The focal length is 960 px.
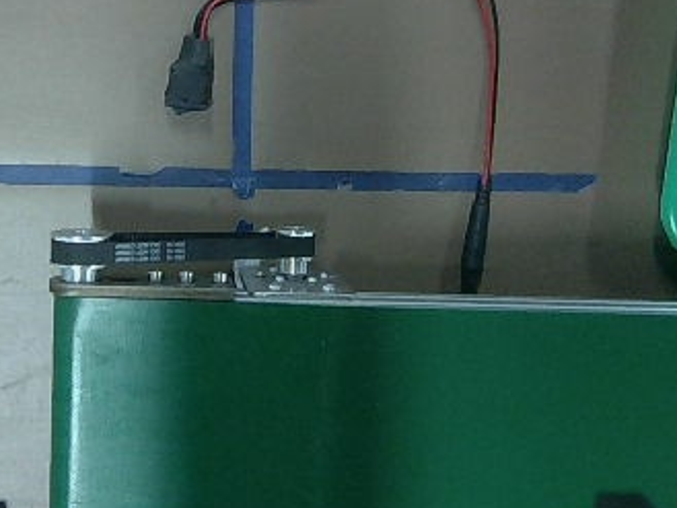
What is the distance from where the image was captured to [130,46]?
1.522 feet

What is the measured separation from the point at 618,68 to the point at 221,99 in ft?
0.67

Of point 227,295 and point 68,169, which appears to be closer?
point 227,295

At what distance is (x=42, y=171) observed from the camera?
470mm

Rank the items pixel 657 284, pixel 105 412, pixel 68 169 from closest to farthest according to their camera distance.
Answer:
pixel 105 412 → pixel 68 169 → pixel 657 284

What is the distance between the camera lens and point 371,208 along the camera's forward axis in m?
0.50

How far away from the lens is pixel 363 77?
0.49m

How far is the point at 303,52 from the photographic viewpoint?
0.48 meters

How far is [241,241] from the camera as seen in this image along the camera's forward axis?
0.45 metres

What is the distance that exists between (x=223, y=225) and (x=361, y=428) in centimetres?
12.8

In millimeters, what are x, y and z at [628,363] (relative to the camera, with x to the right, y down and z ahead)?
(127, 47, 447)

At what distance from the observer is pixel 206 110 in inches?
18.79

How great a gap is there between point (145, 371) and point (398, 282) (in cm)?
15.8

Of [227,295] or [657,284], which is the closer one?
[227,295]

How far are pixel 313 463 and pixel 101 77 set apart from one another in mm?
211

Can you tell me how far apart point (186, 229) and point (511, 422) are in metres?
0.18

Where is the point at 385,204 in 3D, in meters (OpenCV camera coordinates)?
(0.024, -0.026, 0.505)

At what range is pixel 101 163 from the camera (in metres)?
0.47

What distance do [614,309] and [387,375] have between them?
0.10 metres

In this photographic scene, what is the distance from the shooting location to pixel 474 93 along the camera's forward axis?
1.638ft

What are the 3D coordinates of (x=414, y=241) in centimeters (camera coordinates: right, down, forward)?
(3.9, -0.7, 51.2)

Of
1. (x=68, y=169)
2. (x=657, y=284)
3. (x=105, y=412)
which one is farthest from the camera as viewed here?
(x=657, y=284)
